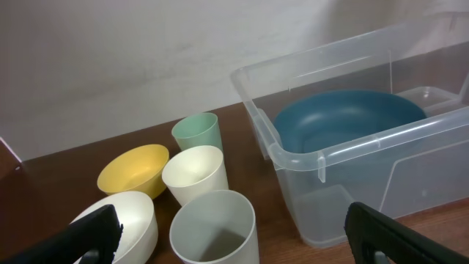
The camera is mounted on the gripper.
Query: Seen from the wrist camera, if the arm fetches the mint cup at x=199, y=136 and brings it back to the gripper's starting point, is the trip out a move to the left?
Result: yes
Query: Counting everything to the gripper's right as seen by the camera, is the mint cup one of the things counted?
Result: no
